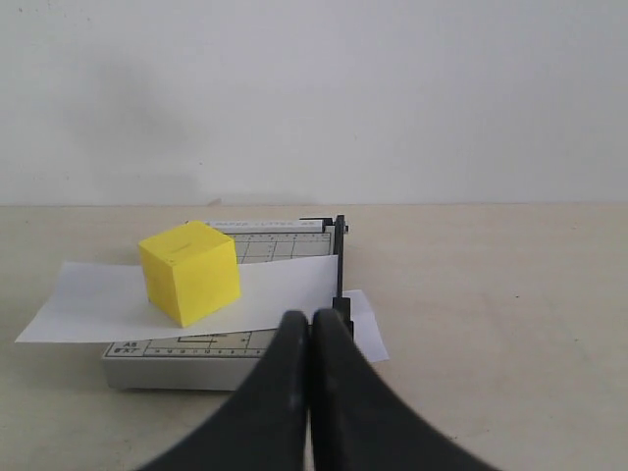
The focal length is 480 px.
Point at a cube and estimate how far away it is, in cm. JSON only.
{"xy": [190, 259], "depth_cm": 39.5}
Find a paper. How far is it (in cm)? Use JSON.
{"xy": [99, 304], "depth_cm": 44.6}
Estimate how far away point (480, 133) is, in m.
0.629
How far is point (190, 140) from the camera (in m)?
0.671
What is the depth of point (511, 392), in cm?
37.7
